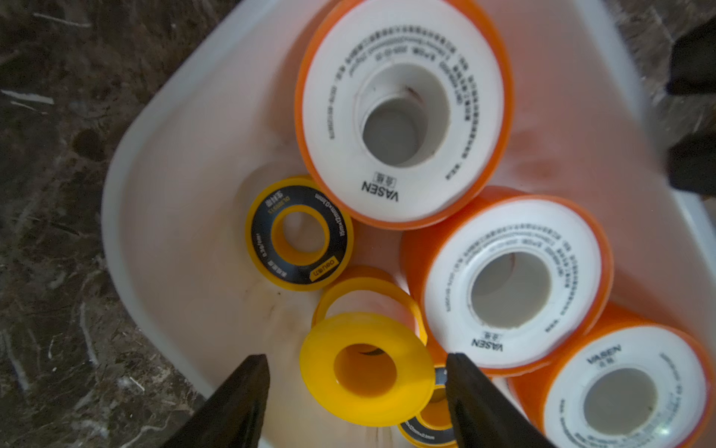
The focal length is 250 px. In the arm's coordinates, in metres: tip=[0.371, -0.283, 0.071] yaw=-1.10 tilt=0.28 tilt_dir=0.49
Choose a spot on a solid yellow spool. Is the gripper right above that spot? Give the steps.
Solid yellow spool: pixel (374, 391)
Going straight down, the gripper lands at: (355, 349)
Error right in the image ≈ 0.008 m
Error up in the image ≈ -0.022 m
Image right, in the arm's axes = (cos(yaw), sin(yaw)) = (cos(-1.10), sin(-1.10)) = (0.454, -0.891)
Image up, in the arm's axes = (-sin(yaw), cos(yaw)) = (0.891, 0.454)
Move = error right × image right + error up × image up = 0.008 × (0.454, -0.891) + (-0.022) × (0.891, 0.454) = (-0.016, -0.017) m
Goal = tip + move = (0.371, -0.283) + (-0.016, -0.017) = (0.355, -0.300) m
Length of the move = √((-0.016)² + (-0.017)²) = 0.023 m
Lined up (within 0.02 m)? 0.023 ≥ 0.02, so no
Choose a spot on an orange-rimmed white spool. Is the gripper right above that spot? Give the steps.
Orange-rimmed white spool: pixel (404, 87)
Going straight down, the gripper lands at: (355, 349)
Error right in the image ≈ 0.017 m
Error up in the image ≈ 0.096 m
Image right, in the arm's axes = (cos(yaw), sin(yaw)) = (cos(-1.10), sin(-1.10)) = (0.454, -0.891)
Image up, in the arm's axes = (-sin(yaw), cos(yaw)) = (0.891, 0.454)
Move = error right × image right + error up × image up = 0.017 × (0.454, -0.891) + 0.096 × (0.891, 0.454) = (0.093, 0.028) m
Goal = tip + move = (0.371, -0.283) + (0.093, 0.028) = (0.464, -0.255) m
Length of the move = √(0.093² + 0.028²) = 0.097 m
Lined up (within 0.02 m)? 0.097 ≥ 0.02, so no
